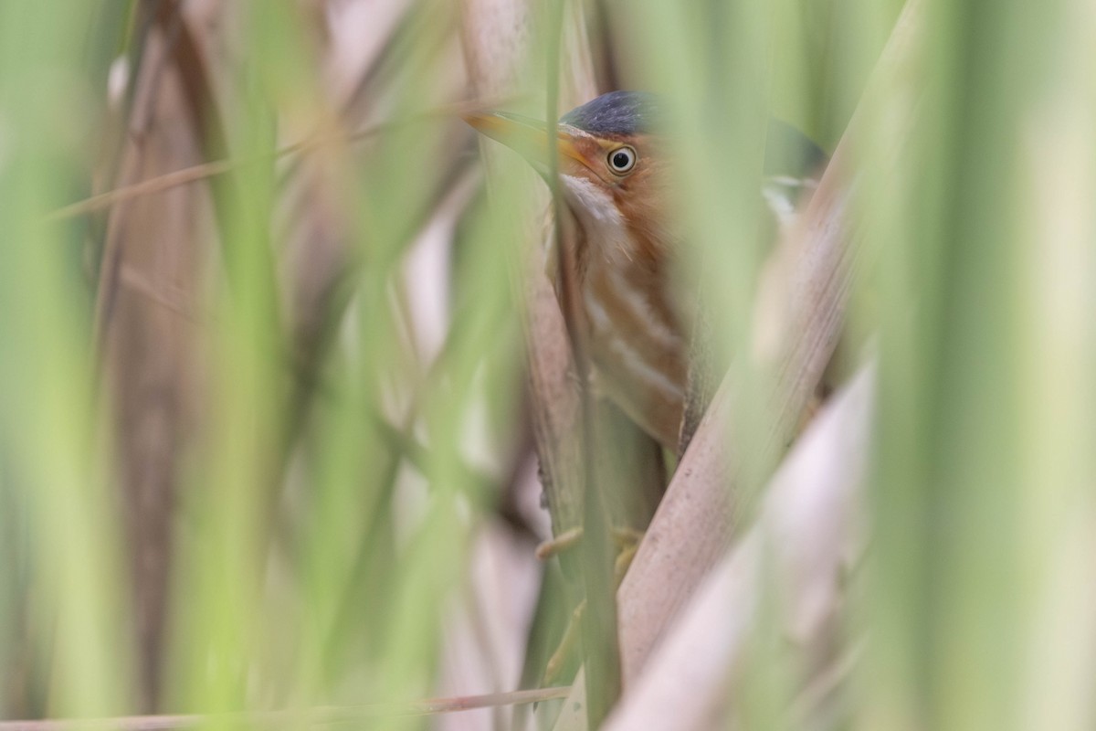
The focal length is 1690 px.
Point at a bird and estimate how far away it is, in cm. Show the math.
Position in the image: (632, 241)
Edge pixels: (613, 93), (669, 449)
Size in the image = √((669 − 613)² + (449 − 93)²) = 360 px
True size ≈ 13.0 cm
Depth = focal length × true size ÷ size in the image = 1690 × 13.0 ÷ 360 = 61.0 cm
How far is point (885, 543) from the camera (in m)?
0.309
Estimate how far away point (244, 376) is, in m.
0.383
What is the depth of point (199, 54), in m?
0.574
